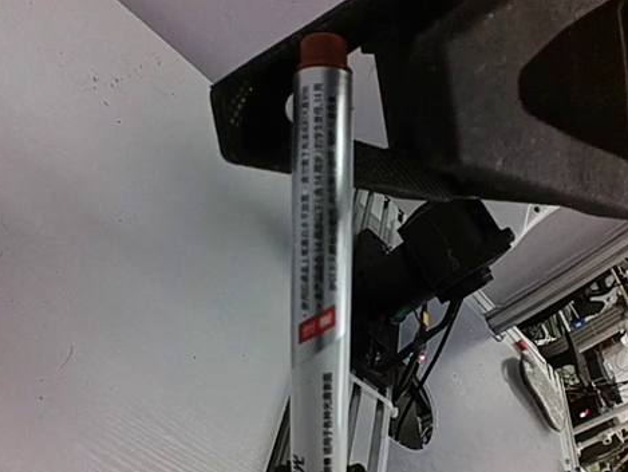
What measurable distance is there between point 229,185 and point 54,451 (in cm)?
29.0

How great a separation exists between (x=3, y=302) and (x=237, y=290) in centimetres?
18.4

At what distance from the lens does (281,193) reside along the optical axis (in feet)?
1.590

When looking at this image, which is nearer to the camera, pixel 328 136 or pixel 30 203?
pixel 328 136

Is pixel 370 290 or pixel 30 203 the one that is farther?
pixel 370 290

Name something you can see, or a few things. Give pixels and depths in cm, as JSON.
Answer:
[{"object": "silver marker", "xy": [319, 270], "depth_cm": 7.3}]

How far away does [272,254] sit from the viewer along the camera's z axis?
416 mm

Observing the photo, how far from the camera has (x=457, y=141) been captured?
4.5 centimetres

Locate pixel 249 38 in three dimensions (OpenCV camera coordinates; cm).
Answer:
(-7.8, -23.9, 51.5)

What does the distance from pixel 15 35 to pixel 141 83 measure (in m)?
0.139

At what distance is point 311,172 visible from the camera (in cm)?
7.3

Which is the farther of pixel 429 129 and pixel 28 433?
pixel 28 433

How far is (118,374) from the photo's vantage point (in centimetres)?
24.7

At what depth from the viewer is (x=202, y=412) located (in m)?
0.273

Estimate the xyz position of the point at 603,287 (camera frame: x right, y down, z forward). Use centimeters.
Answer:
(249.1, 43.2, 337.3)

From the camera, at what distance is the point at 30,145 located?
28.7cm

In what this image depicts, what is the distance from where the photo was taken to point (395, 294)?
0.417 m

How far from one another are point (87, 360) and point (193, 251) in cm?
13.2
